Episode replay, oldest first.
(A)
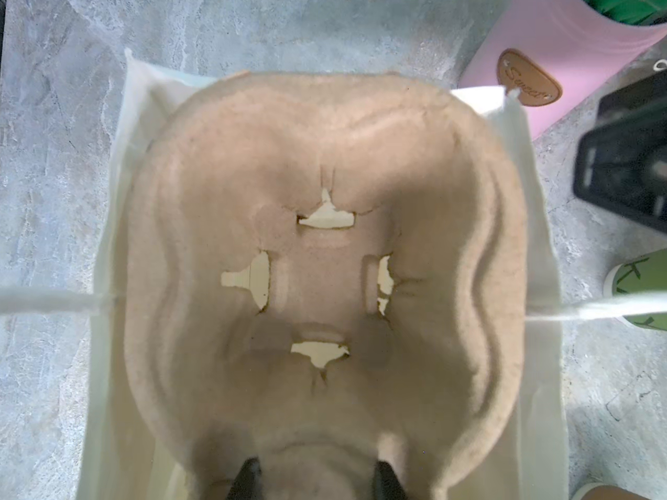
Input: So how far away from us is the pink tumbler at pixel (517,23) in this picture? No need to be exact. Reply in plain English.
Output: Measured from the camera, the pink tumbler at pixel (517,23) is 296 mm away.
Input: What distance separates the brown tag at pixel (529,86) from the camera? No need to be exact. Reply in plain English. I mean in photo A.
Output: The photo places the brown tag at pixel (529,86) at a depth of 313 mm.
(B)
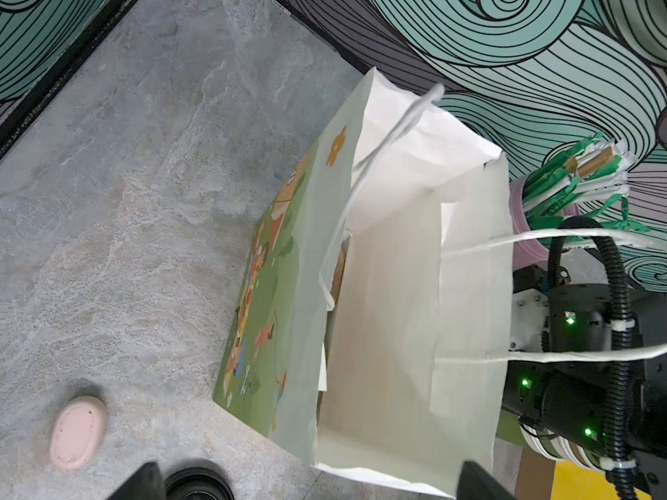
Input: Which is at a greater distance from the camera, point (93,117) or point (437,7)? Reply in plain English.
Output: In terms of distance to the camera, between point (93,117) and point (437,7) the larger belongs to point (437,7).
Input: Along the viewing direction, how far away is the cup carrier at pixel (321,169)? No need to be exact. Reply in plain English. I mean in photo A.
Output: The camera sees the cup carrier at pixel (321,169) at a depth of 109 mm.
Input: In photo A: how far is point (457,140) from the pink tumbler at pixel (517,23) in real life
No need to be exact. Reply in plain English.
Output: The distance of the pink tumbler at pixel (517,23) from point (457,140) is about 266 mm.
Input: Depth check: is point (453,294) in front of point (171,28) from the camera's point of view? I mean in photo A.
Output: Yep.
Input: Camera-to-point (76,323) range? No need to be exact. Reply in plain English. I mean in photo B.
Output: Measured from the camera, point (76,323) is 336 mm away.
